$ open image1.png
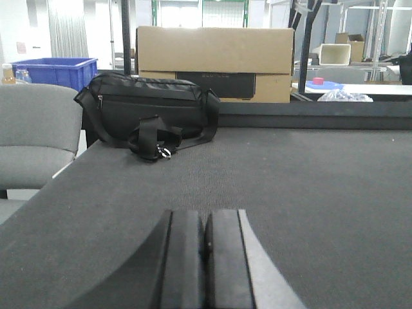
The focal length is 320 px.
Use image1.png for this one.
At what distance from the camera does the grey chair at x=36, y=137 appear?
about 118.8 cm
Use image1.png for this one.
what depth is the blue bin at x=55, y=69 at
about 142.5 cm
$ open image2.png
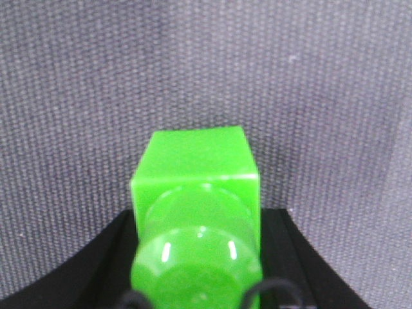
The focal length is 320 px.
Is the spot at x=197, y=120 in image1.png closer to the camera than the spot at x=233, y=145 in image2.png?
no
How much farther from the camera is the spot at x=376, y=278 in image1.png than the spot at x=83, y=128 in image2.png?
22.1 cm
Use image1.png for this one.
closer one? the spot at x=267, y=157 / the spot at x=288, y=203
the spot at x=288, y=203
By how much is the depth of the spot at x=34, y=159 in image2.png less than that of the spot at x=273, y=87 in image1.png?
81.2 cm
